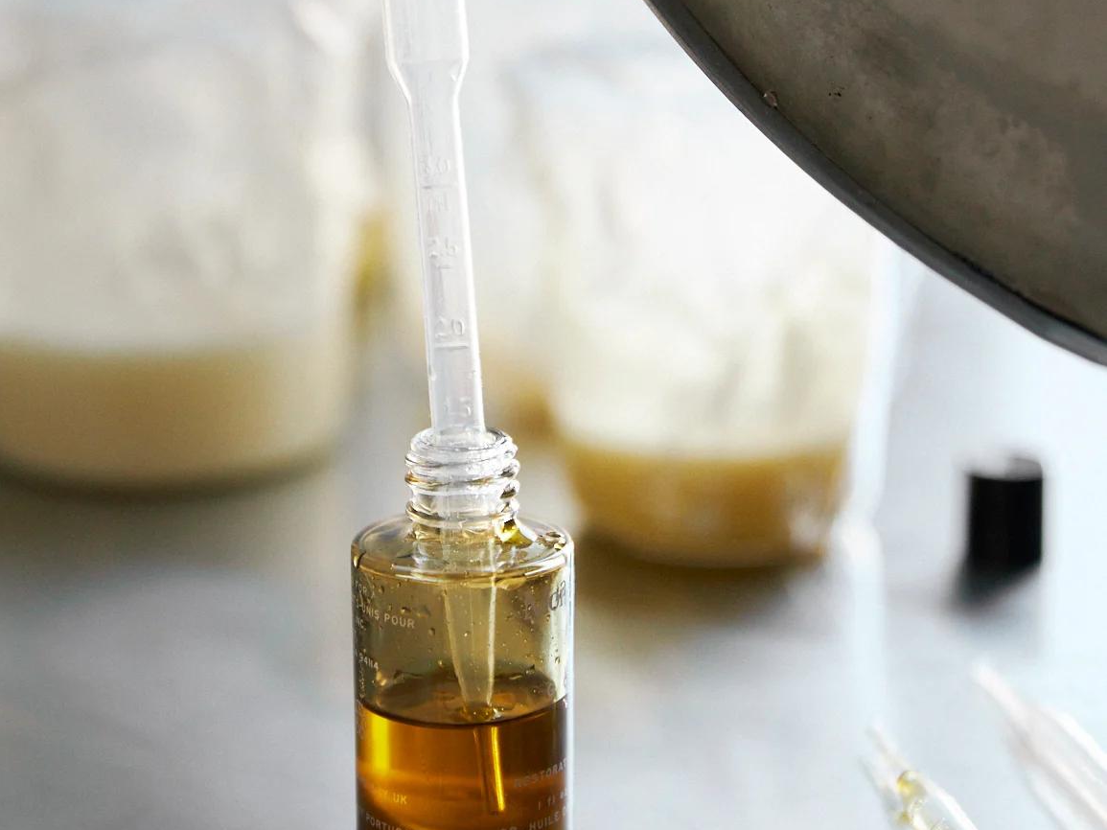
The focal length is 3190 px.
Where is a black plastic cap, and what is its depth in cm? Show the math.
Position in the image: (1005, 517)
Edge pixels: (998, 574), (1015, 453)
Size in the image = √((1015 - 998)² + (574 - 453)²) = 122 px
Actual size ≈ 2.4 cm
Distance = focal length · actual size / size in the image = 3190 · 2.4 / 122 = 62.8 cm
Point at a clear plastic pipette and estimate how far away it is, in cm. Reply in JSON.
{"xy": [440, 239], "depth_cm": 51.1}
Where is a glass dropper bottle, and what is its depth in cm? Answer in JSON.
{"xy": [461, 499], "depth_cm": 50.2}
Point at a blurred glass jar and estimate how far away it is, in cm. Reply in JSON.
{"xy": [143, 193], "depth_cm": 68.5}
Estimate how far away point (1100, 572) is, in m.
0.62
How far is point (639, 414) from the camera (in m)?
0.64
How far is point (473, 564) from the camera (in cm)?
50.1
